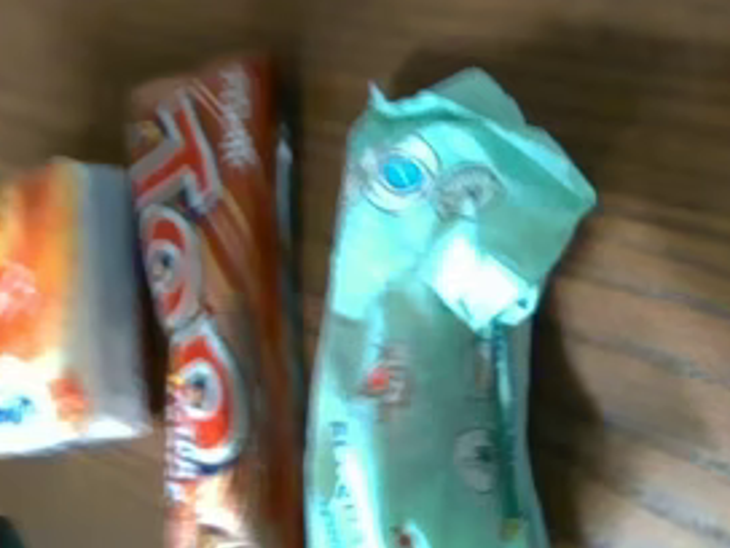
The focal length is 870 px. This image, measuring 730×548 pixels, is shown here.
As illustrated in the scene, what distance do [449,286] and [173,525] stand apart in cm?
10.3

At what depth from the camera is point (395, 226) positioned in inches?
5.86

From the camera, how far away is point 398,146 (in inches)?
5.98

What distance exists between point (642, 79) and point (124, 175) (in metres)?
0.140

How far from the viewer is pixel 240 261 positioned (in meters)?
0.204

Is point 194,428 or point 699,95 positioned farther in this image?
point 194,428

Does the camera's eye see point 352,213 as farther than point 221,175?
No

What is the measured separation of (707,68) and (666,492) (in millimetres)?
82

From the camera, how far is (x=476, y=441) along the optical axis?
0.526 feet

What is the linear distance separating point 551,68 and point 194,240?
0.091m

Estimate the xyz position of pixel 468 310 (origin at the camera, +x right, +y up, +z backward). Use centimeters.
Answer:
(1.9, -0.6, -15.5)

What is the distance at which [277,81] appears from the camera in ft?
0.739

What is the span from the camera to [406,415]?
0.495 ft

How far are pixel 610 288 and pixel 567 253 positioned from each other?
0.012m

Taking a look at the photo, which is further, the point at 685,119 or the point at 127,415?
the point at 127,415

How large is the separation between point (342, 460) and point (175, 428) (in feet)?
0.242

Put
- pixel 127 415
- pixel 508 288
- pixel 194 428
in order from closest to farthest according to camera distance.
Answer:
1. pixel 508 288
2. pixel 194 428
3. pixel 127 415

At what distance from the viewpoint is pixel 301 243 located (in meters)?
0.218

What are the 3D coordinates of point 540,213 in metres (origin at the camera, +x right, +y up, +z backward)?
(0.029, 0.010, -0.139)

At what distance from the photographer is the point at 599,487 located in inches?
6.76

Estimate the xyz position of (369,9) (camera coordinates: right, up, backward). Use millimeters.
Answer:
(1, 65, -212)

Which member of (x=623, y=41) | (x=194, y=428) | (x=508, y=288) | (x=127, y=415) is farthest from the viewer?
(x=127, y=415)

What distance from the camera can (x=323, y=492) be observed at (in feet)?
0.509
